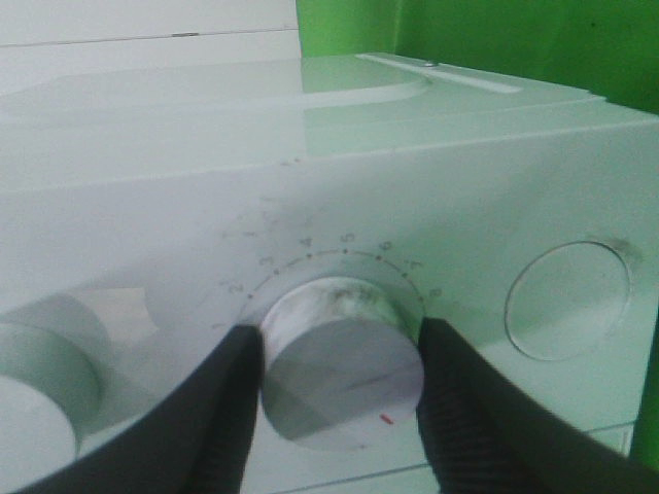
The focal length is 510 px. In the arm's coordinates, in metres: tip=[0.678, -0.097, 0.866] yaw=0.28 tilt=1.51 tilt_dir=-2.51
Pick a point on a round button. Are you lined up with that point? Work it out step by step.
Round button: at (566, 298)
Going straight down, the gripper lands at: (330, 361)
Error right in the image ~ -0.015 m (as if seen from straight overhead; perspective puts the point's pixel right of the landing spot)
Error up in the image ~ 0.001 m
Image right, in the arm's axes = (cos(yaw), sin(yaw)) = (cos(0.28), sin(0.28)) = (0.961, 0.276)
Image up, in the arm's axes = (-sin(yaw), cos(yaw)) = (-0.276, 0.961)
Move = error right * image right + error up * image up = -0.015 * (0.961, 0.276) + 0.001 * (-0.276, 0.961) = (-0.015, -0.003) m
Target = tip + move = (0.678, -0.097) + (-0.015, -0.003) = (0.663, -0.100) m
Length of the move = sqrt((-0.015)**2 + (-0.003)**2) = 0.015 m
Lined up (within 0.02 m)? 0.015 < 0.02, so yes
